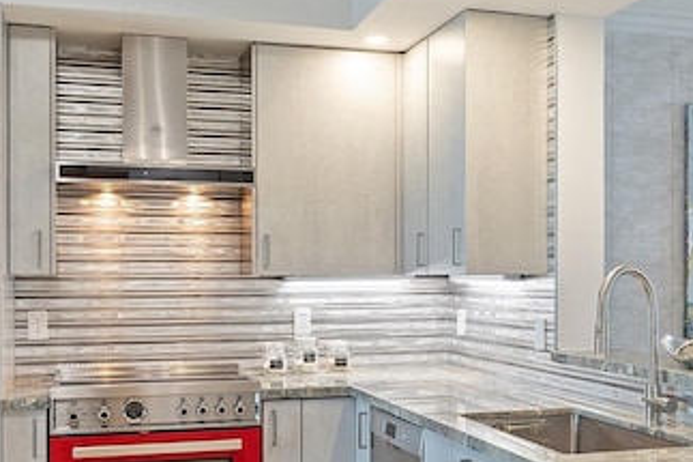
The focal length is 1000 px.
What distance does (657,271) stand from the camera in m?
4.90

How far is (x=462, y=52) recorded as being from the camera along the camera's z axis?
12.3 feet

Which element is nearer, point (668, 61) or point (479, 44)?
point (479, 44)

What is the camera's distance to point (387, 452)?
3525 millimetres

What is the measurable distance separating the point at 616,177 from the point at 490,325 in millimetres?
1158

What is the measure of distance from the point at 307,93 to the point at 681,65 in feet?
6.59

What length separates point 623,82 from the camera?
495cm

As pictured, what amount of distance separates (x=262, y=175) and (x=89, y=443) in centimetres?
129

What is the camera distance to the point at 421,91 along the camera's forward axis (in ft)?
13.7

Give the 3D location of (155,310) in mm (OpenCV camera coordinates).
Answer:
(-835, 351, 4448)

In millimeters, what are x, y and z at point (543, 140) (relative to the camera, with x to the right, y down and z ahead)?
(752, -342, 3798)

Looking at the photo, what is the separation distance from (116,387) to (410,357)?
4.88 feet

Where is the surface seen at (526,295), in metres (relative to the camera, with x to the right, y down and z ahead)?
(0.72, 0.26, 3.94)

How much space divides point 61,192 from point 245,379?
119 centimetres

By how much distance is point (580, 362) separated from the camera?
343 centimetres

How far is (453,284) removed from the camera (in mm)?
4717

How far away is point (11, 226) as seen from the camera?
399 cm

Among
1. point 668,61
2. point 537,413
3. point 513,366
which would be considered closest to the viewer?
point 537,413

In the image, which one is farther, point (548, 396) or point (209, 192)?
point (209, 192)

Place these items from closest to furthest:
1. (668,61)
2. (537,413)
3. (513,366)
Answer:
(537,413)
(513,366)
(668,61)

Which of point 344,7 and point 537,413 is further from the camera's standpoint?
point 344,7

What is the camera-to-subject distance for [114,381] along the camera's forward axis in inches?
153

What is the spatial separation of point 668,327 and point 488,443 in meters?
2.71
